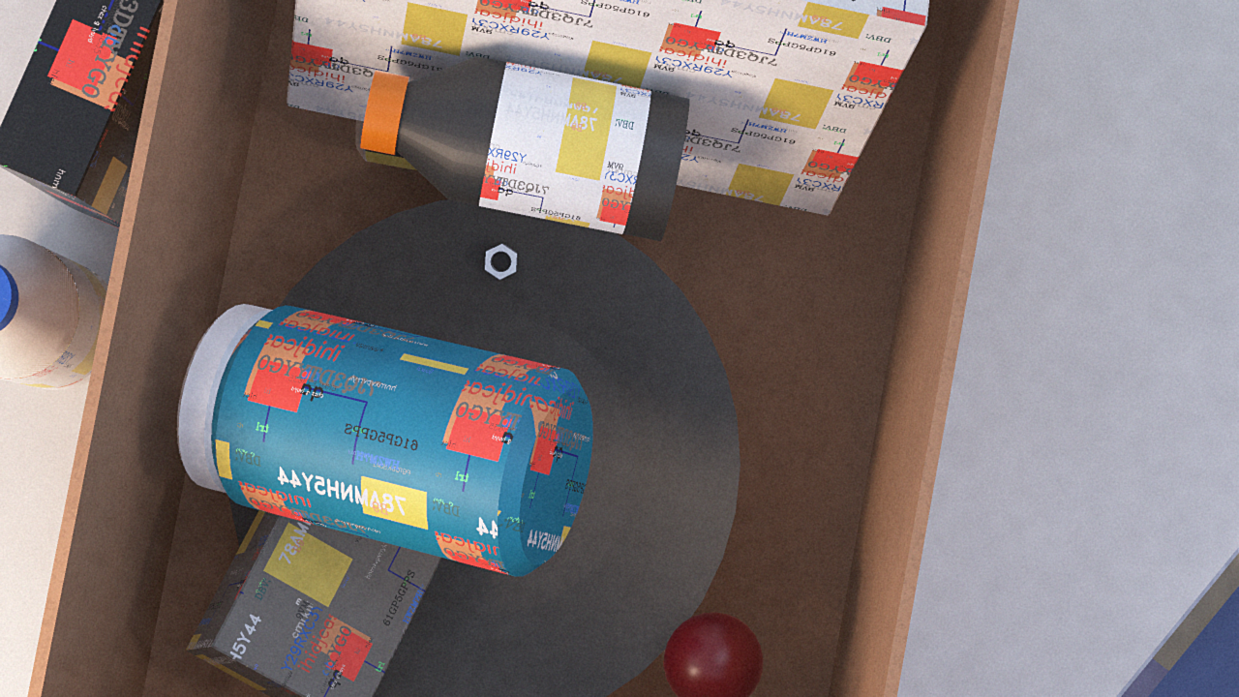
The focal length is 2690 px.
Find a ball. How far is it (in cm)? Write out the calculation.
Location: (713, 657)
Endpoints: (664, 654), (762, 654)
Span in the image = 762 - 664 = 98 px
Actual span ≈ 3.9 cm
Depth = focal length * actual span / span in the image = 2690 * 3.9 / 98 = 107.1 cm
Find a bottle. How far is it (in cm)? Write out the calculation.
Location: (535, 142)
Endpoints: (366, 109), (678, 170)
Span in the image = sqrt((678 - 366)^2 + (170 - 109)^2) = 318 px
Actual span ≈ 11.9 cm
Depth = focal length * actual span / span in the image = 2690 * 11.9 / 318 = 100.7 cm
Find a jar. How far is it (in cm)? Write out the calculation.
Location: (387, 435)
Endpoints: (183, 383), (585, 483)
Span in the image = sqrt((585 - 183)^2 + (483 - 383)^2) = 414 px
Actual span ≈ 15.6 cm
Depth = focal length * actual span / span in the image = 2690 * 15.6 / 414 = 101.4 cm
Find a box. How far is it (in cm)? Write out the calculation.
Location: (312, 609)
Endpoints: (230, 564), (396, 647)
Span in the image = sqrt((396 - 230)^2 + (647 - 564)^2) = 186 px
Actual span ≈ 7.4 cm
Depth = focal length * actual span / span in the image = 2690 * 7.4 / 186 = 107.0 cm
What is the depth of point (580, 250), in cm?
110.7
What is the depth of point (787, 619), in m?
1.160
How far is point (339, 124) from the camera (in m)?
1.174
